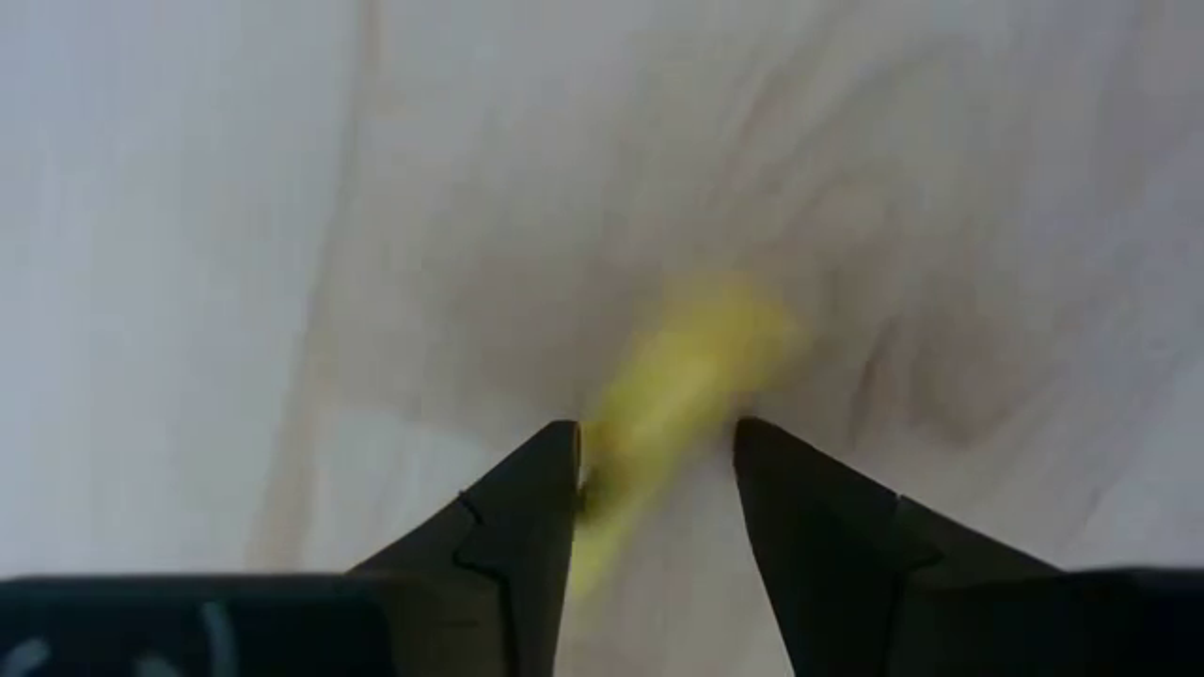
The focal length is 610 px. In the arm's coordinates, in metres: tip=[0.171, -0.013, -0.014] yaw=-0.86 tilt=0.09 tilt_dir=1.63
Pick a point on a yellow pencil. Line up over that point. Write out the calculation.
Yellow pencil: at (663, 384)
Spot straight below the gripper: (663, 434)
Gap right in the picture ~ -0.001 m
Gap up in the picture ~ 0.010 m
Picture right, in the arm's axes = (cos(yaw), sin(yaw)) = (cos(-0.86), sin(-0.86)) = (0.652, -0.758)
Picture up, in the arm's axes = (-sin(yaw), cos(yaw)) = (0.758, 0.652)
Move = gap right * picture right + gap up * picture up = -0.001 * (0.652, -0.758) + 0.010 * (0.758, 0.652) = (0.007, 0.007) m
Target = tip + move = (0.171, -0.013) + (0.007, 0.007) = (0.178, -0.006) m
Length of the move = sqrt(0.007**2 + 0.007**2) = 0.010 m
Lined up before the move (within 0.02 m)? 0.010 < 0.02, so yes
